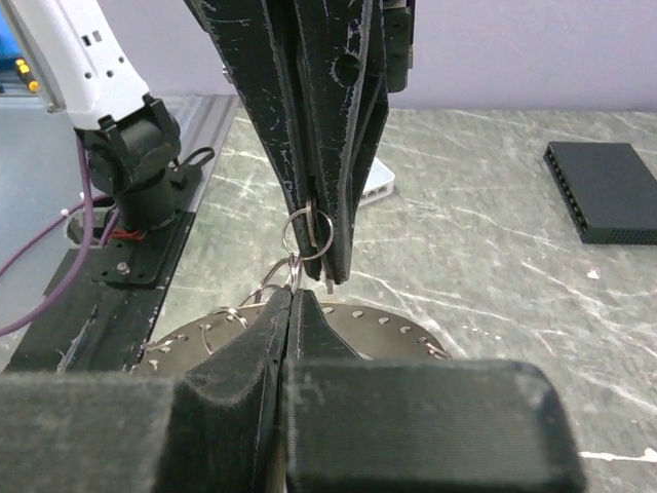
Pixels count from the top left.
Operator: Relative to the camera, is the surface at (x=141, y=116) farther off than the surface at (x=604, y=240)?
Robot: No
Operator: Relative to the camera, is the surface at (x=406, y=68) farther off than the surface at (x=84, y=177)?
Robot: No
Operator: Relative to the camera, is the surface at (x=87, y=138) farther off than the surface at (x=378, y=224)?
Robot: No
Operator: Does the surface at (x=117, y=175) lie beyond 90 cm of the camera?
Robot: No
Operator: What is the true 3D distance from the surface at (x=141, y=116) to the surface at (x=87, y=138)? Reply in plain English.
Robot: Looks like 5.2 cm.
